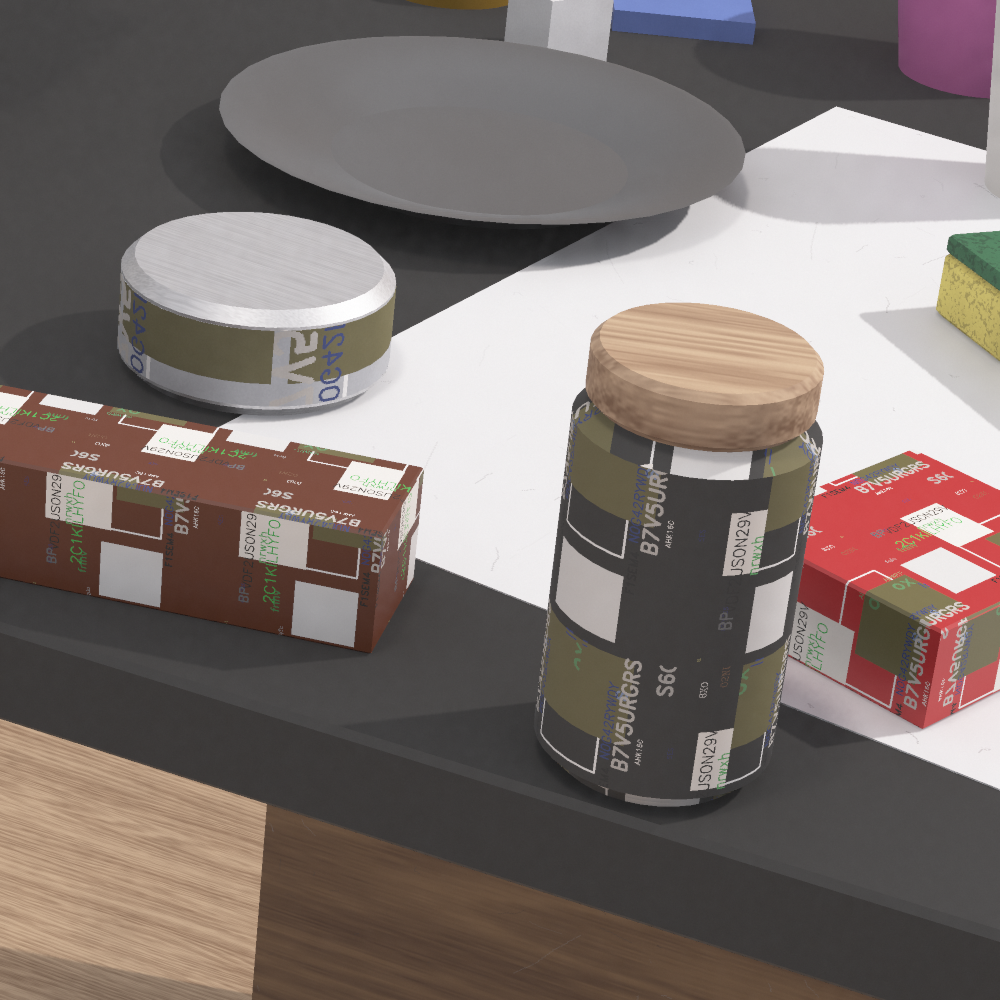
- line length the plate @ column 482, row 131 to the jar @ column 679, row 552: 46.9 cm
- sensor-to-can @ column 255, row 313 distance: 91.0 cm
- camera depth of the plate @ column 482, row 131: 115.6 cm
